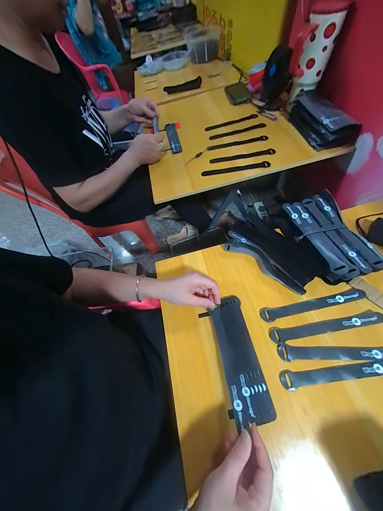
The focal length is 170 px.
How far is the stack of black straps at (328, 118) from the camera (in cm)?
54.2
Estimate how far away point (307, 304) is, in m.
0.330
